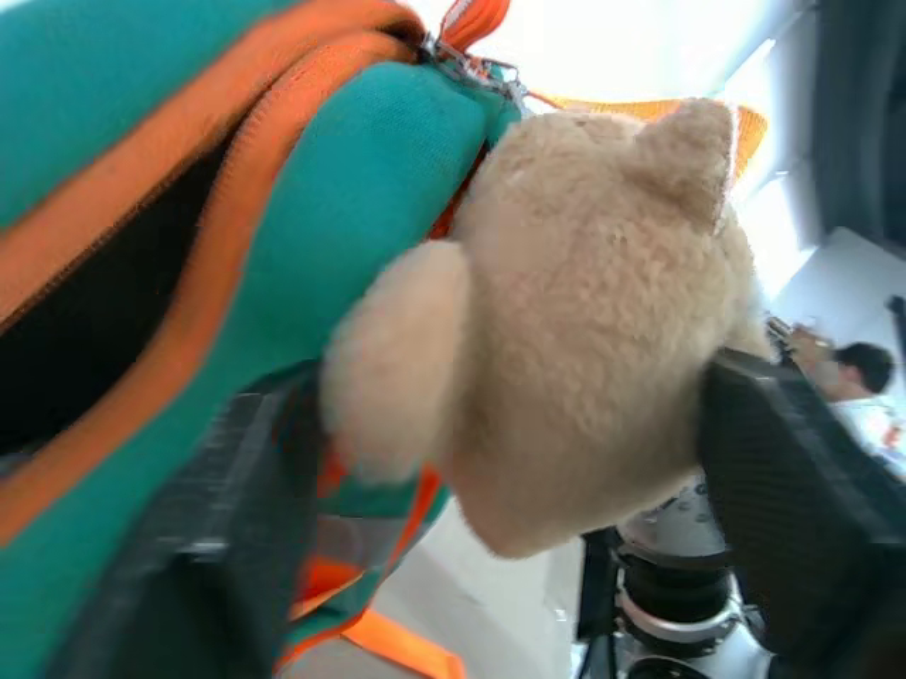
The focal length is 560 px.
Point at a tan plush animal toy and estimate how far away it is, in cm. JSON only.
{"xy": [527, 354], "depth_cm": 8.8}
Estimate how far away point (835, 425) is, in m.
0.07
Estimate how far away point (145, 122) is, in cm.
9.2
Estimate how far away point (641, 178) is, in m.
0.09
